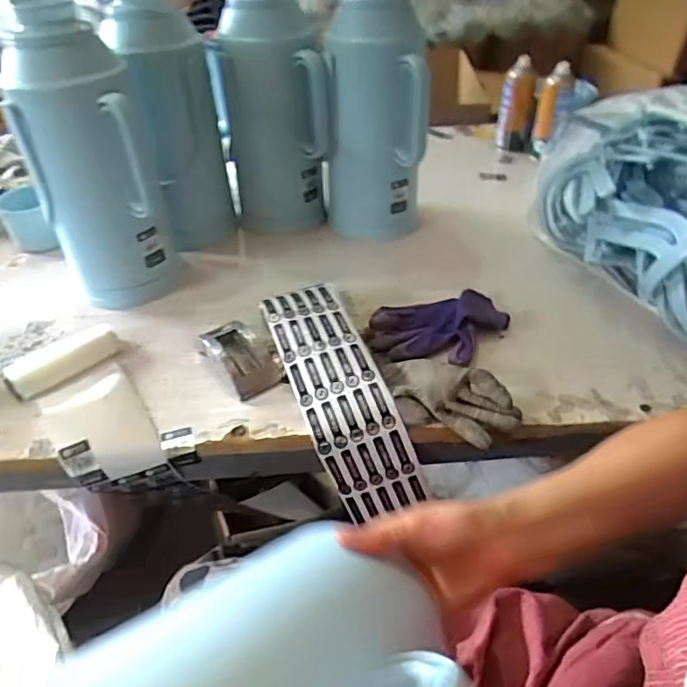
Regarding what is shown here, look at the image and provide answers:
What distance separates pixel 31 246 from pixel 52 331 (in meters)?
0.251

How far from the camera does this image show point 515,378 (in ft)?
2.170

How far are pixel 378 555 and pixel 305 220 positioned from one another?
2.261 ft

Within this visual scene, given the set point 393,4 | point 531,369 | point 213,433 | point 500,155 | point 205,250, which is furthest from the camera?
point 500,155

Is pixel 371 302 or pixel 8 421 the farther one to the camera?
pixel 371 302

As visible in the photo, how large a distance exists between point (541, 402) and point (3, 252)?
885mm

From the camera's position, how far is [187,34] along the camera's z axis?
0.759m

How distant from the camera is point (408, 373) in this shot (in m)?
0.643

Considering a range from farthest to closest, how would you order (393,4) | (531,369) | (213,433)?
(393,4)
(531,369)
(213,433)

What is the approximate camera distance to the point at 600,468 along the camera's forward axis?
452 mm

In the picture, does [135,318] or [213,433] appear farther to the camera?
[135,318]

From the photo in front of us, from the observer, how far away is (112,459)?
591mm

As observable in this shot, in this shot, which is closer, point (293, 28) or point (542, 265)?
point (293, 28)

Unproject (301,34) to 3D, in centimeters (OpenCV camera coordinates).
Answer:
(-6.1, -44.3, 80.3)

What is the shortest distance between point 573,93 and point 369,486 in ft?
2.957

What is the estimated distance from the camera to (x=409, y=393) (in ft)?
2.024

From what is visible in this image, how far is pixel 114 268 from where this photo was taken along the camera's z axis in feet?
2.502

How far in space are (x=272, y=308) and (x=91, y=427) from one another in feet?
0.792

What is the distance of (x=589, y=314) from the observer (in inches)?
30.67

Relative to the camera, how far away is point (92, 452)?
58.7 centimetres

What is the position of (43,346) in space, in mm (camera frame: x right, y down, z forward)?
(-387, 4, 724)

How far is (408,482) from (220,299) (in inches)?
15.03

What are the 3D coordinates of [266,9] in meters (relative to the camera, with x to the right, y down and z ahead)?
(-0.103, -0.451, 0.756)
